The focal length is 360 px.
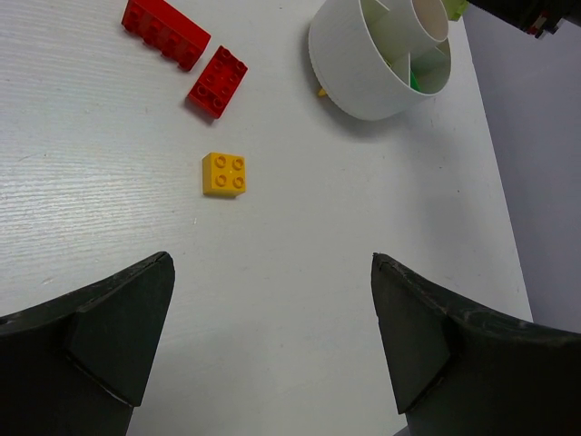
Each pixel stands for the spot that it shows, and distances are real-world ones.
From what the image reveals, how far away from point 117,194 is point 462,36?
67.3 cm

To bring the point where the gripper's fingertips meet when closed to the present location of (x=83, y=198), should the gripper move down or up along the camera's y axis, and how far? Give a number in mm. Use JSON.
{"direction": "up", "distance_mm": 33}

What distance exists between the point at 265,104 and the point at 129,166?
0.153 metres

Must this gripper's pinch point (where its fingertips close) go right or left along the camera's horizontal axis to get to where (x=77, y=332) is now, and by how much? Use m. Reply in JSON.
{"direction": "left", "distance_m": 0.042}

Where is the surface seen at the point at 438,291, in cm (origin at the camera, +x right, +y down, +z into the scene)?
(4.4, 2.0, 10.0)

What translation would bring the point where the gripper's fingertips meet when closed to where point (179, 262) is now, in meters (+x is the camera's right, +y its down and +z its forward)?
(-0.078, 0.016, 0.134)

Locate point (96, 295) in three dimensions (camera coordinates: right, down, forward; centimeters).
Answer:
(-5.0, 2.0, 9.5)

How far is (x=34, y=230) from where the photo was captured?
9.13 inches

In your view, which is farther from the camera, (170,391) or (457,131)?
(457,131)

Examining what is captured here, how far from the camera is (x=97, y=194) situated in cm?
25.7

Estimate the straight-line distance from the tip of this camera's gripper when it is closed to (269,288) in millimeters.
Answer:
182

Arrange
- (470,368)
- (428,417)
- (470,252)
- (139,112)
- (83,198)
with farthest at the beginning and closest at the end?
1. (470,252)
2. (139,112)
3. (83,198)
4. (428,417)
5. (470,368)

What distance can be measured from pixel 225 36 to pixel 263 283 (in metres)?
0.240

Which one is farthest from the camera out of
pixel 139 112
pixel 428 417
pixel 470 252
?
pixel 470 252

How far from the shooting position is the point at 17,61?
242 mm

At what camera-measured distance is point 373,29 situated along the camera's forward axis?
1.176ft

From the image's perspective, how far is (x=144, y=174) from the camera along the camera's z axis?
0.279 meters

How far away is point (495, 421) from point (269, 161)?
0.304 metres

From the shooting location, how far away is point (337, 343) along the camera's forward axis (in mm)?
360

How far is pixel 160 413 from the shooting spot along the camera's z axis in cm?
25.6

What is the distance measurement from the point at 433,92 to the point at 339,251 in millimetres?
200

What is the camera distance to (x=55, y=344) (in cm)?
7.4

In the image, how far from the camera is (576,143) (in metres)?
0.590

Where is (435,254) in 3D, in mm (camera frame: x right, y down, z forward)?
(205, 45, 480)

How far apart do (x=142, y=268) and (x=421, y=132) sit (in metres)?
0.486

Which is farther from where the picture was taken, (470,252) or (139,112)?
(470,252)

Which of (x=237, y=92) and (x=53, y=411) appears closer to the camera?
(x=53, y=411)
